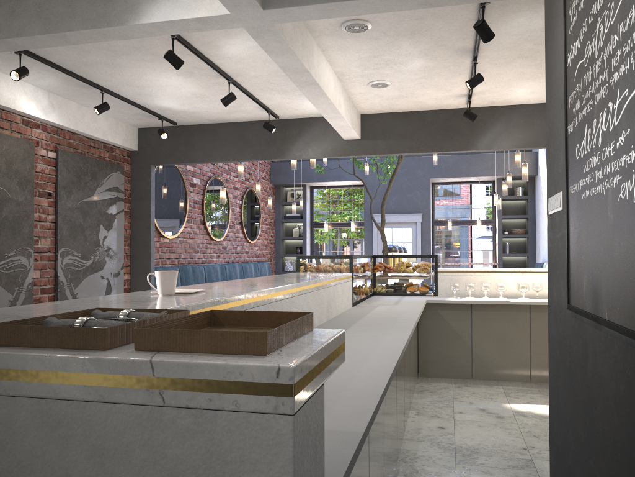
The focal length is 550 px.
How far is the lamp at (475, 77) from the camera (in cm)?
471.7
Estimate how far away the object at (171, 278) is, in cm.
225.9
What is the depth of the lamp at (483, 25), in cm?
364.9
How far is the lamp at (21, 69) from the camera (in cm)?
447.5
